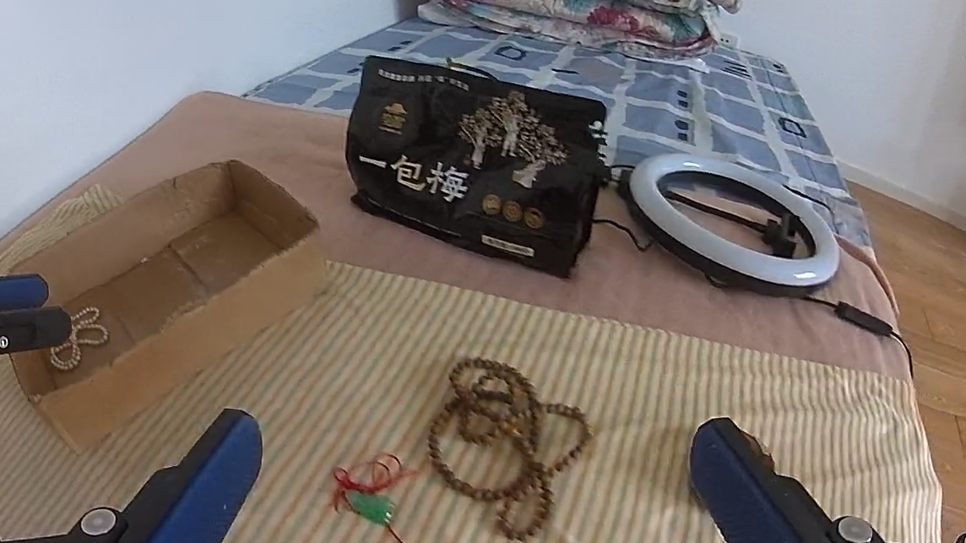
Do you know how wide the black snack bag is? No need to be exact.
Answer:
15 cm
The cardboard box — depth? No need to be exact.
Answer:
43 cm
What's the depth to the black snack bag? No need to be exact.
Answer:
44 cm
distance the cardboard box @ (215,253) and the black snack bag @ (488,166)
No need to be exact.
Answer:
26 cm
